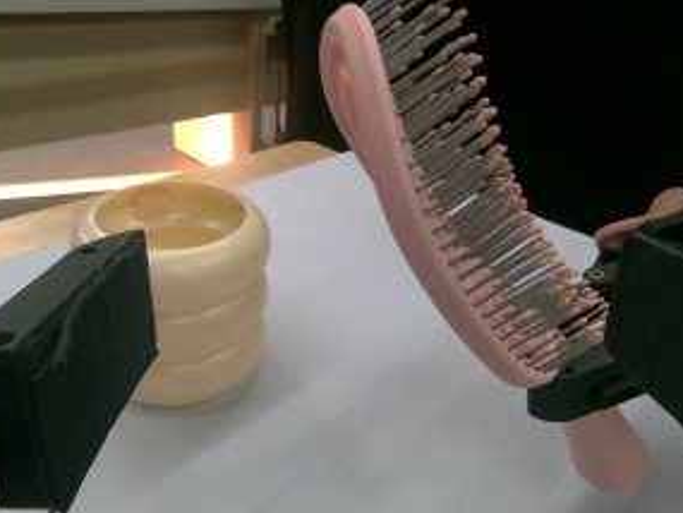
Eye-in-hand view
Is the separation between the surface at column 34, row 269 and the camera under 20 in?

Yes.

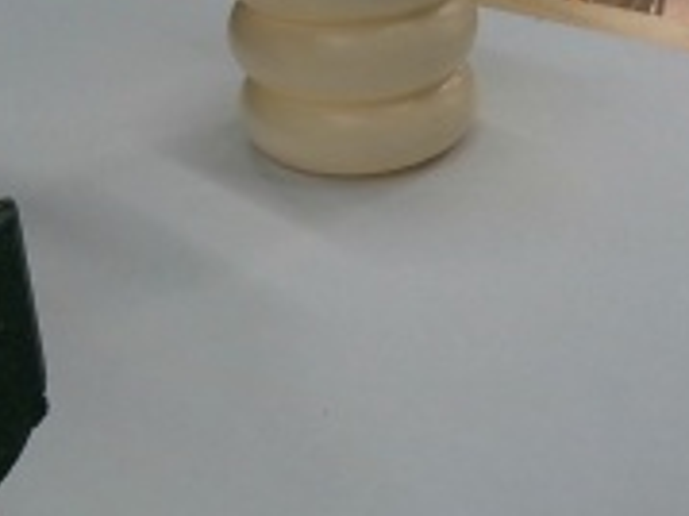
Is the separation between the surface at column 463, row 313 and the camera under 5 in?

No.

